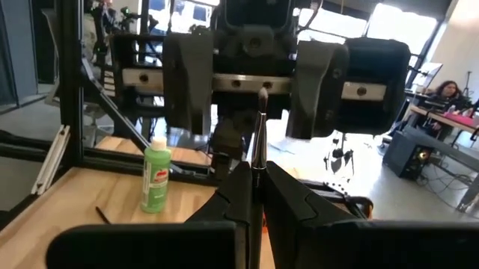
### How far off is the thin paintbrush at column 259, row 131 from the hand's fingertips? A rough figure will do. Don't use digits.
twenty-one millimetres

### Estimate the straight-line distance from the gripper tips to the silver ferrule at column 257, row 166. A rough figure will do. Don't use digits.
twelve millimetres

